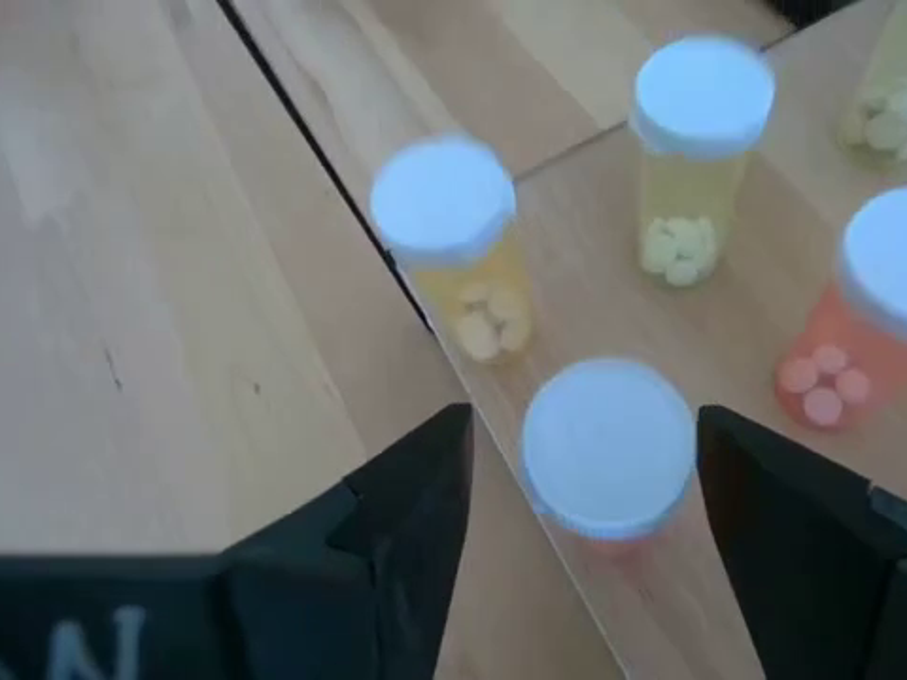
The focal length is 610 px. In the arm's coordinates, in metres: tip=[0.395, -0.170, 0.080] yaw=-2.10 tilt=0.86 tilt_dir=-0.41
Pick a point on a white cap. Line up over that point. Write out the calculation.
White cap: pixel (611, 427)
Spot straight below the gripper: (586, 442)
Offset right in the picture ≈ 0.004 m
Offset up in the picture ≈ -0.006 m, ignoring height (the point only appears above the landing spot because of the viewpoint)
Picture right, in the arm's axes = (cos(yaw), sin(yaw)) = (cos(-2.10), sin(-2.10)) = (-0.505, -0.863)
Picture up, in the arm's axes = (-sin(yaw), cos(yaw)) = (0.863, -0.505)
Move = offset right × picture right + offset up × picture up = 0.004 × (-0.505, -0.863) + (-0.006) × (0.863, -0.505) = (-0.007, 0.000) m
Goal = tip + move = (0.395, -0.170) + (-0.007, 0.000) = (0.388, -0.170) m
Length of the move = √((-0.007)² + 0.000²) = 0.007 m
Lined up before the move (within 0.02 m)? 0.007 < 0.02, so yes
